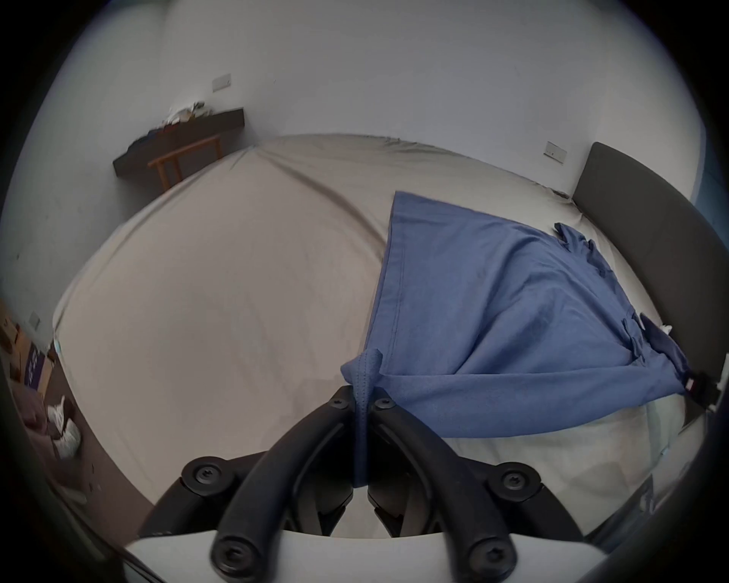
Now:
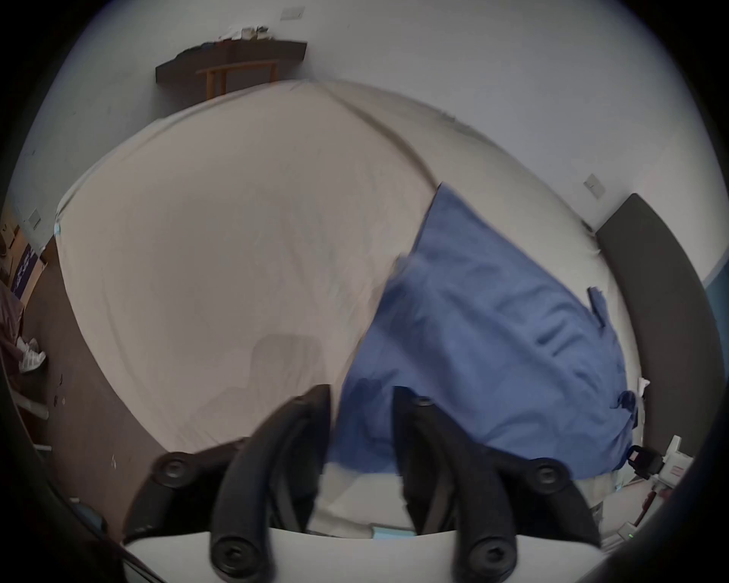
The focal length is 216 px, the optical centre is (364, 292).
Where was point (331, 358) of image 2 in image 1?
hidden
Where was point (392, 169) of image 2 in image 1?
[331, 231]
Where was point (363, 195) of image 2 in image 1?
[301, 277]
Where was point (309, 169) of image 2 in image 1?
[247, 263]
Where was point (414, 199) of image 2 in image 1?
[357, 260]
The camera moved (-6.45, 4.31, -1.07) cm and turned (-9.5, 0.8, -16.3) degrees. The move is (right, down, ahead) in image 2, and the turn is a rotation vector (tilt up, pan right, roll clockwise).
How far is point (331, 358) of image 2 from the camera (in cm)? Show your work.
Same point in image 1: hidden, so can't triangulate
Depth ≈ 15.7 cm
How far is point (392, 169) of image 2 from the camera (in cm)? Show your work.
Same point in image 1: (331, 231)
Lens distortion: too large to triangulate
Depth ≈ 31.5 cm
